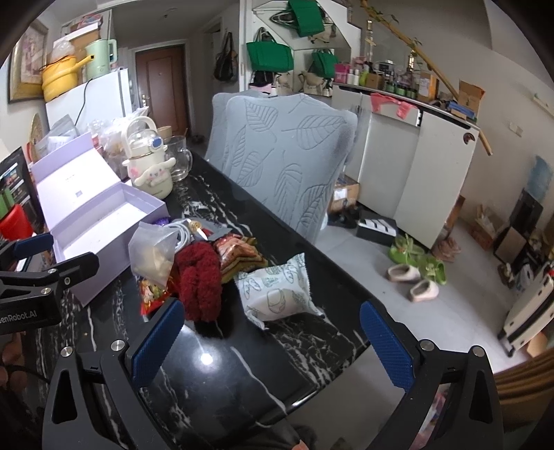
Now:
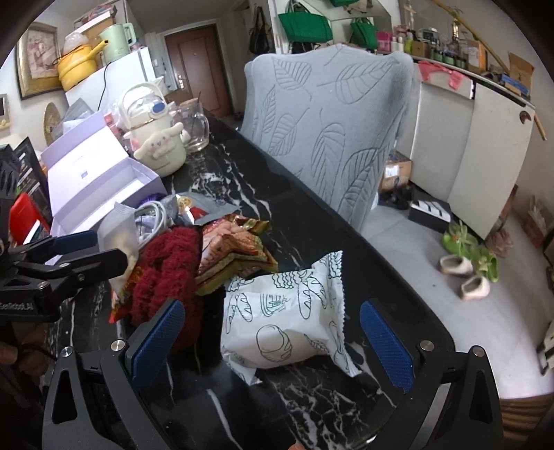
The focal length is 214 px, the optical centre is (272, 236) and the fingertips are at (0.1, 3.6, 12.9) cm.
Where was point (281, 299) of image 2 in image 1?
[274, 279]
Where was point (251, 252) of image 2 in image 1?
[252, 255]
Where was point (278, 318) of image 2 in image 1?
[276, 286]
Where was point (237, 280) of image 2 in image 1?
[243, 273]
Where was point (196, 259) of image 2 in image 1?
[218, 260]
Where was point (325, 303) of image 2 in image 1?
[299, 277]
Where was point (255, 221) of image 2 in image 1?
[246, 238]
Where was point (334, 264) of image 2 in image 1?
[300, 260]
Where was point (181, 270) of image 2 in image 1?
[214, 266]
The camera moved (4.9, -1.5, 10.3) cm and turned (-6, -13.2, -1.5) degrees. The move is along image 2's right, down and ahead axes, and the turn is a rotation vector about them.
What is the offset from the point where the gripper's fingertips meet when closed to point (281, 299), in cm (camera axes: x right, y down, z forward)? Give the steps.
In image 1: (274, 279)
Lens distortion: small
Without the rotation = (274, 279) rotated by (6, 13.2, 1.5) degrees = (323, 258)
Parallax in x = 323 − 281 = 42 px
Pixels from centre = 323 − 272 = 51 px
Depth = (focal length × move right − pixels from centre × move ahead) / parallax = (214 × 4.9 − 51 × 10.3) / 42 = (1048.6 − 525.3) / 42 = 523.3 / 42 = 12.5 cm
Right of the camera = (x − centre x) × depth / focal length = (281 − 272) × 12.5 / 214 = 0.5 cm
Down from the camera = (y − centre y) × depth / focal length = (299 − 236) × 12.5 / 214 = 3.7 cm
Offset = (right, down, depth) − fingertips = (0.5, 3.7, 12.5) − (0.1, 3.6, 12.9) = (0.4, 0.1, -0.4) cm
Would closing now pinch that exact spot? yes
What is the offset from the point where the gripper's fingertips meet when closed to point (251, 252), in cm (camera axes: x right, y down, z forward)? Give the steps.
In image 1: (252, 255)
Lens distortion: small
Without the rotation = (252, 255) rotated by (6, 13.2, 1.5) degrees = (301, 233)
Parallax in x = 301 − 251 = 50 px
Pixels from centre = 301 − 272 = 29 px
Depth = (focal length × move right − pixels from centre × move ahead) / parallax = (214 × 4.9 − 29 × 10.3) / 50 = (1048.6 − 298.7) / 50 = 749.9 / 50 = 15.0 cm
Right of the camera = (x − centre x) × depth / focal length = (251 − 272) × 15.0 / 214 = -1.5 cm
Down from the camera = (y − centre y) × depth / focal length = (252 − 236) × 15.0 / 214 = 1.1 cm
Offset = (right, down, depth) − fingertips = (-1.5, 1.1, 15.0) − (0.1, 3.6, 12.9) = (-1.6, -2.5, 2.1) cm
Would closing now pinch that exact spot? no
